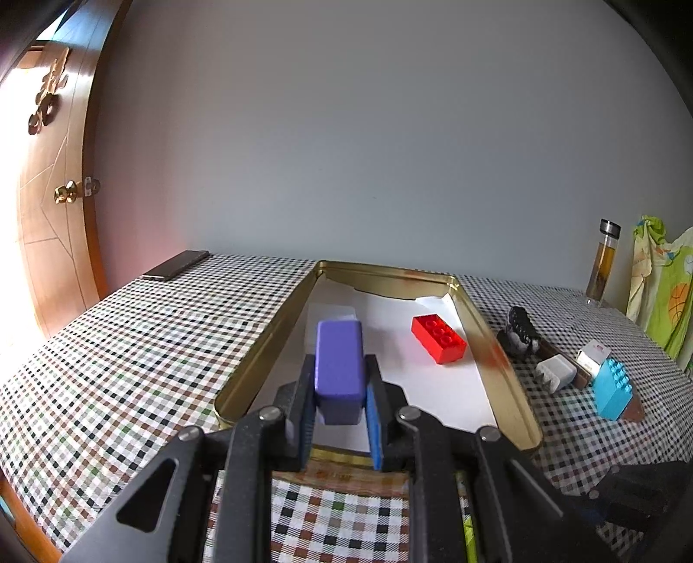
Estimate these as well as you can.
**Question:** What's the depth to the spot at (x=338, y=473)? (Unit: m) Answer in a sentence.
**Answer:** The camera sees the spot at (x=338, y=473) at a depth of 0.112 meters.

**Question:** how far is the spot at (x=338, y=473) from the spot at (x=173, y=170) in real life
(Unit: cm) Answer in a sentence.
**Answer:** The vector from the spot at (x=173, y=170) to the spot at (x=338, y=473) has a length of 66.2 centimeters.

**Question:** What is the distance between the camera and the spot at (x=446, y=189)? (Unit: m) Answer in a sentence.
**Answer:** Measured from the camera, the spot at (x=446, y=189) is 0.457 meters away.

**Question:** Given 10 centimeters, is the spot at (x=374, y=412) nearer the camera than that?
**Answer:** Yes

